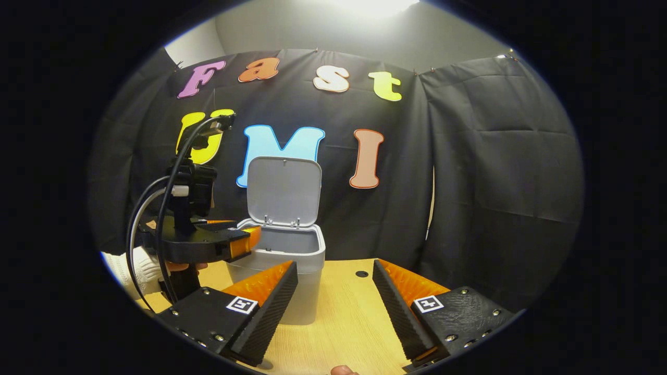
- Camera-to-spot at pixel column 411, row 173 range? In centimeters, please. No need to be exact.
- 73 centimetres
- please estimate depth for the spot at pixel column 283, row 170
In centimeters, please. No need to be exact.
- 39 centimetres
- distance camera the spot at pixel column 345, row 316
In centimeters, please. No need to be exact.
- 33 centimetres
